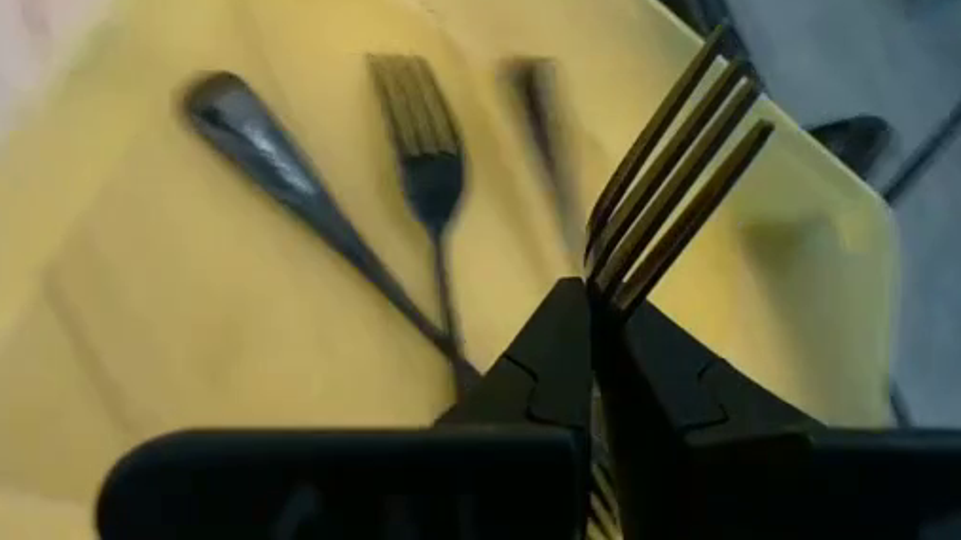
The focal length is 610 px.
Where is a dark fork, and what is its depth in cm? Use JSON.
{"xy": [417, 112], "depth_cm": 20.2}
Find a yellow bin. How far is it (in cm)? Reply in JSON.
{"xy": [143, 311], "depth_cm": 15.3}
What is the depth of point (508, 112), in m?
0.227
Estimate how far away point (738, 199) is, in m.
0.253
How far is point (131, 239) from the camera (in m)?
0.154
